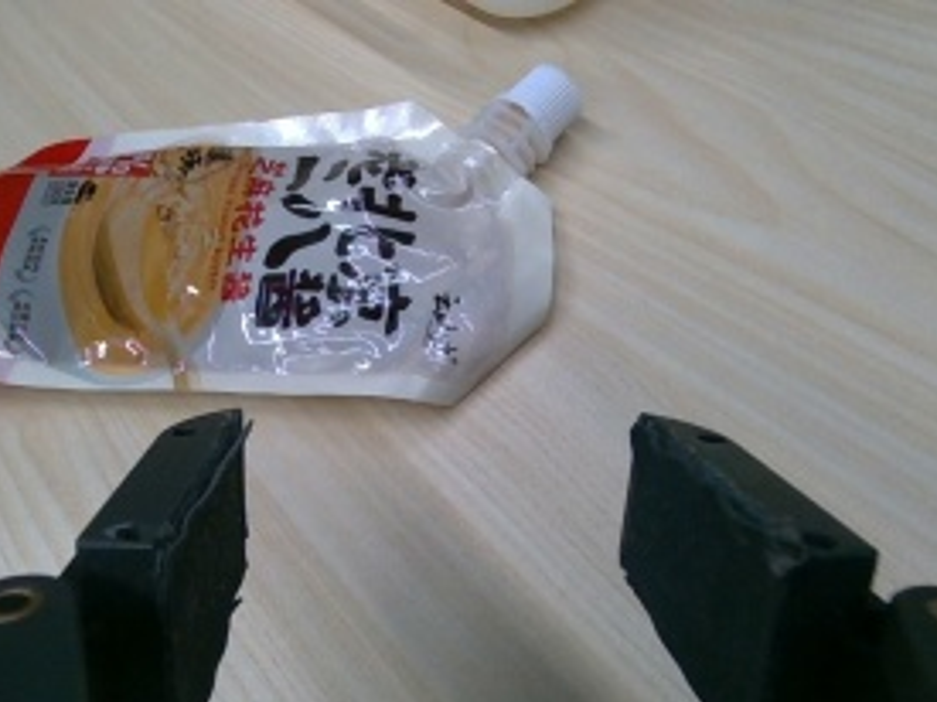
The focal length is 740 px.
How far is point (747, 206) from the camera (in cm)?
17.7
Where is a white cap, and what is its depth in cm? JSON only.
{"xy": [546, 93], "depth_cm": 18.5}
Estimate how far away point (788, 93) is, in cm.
19.2
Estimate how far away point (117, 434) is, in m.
0.183
